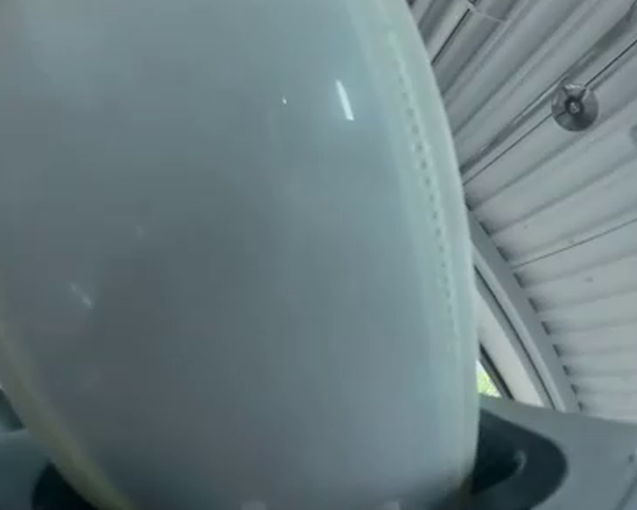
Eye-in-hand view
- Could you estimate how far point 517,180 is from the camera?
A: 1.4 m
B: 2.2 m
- A
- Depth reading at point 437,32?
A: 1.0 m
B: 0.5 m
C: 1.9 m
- A
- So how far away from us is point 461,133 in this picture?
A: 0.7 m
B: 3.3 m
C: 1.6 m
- C
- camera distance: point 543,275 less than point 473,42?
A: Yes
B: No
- B
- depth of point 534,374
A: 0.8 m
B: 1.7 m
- B
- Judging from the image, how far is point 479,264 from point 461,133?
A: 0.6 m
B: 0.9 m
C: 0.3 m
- B
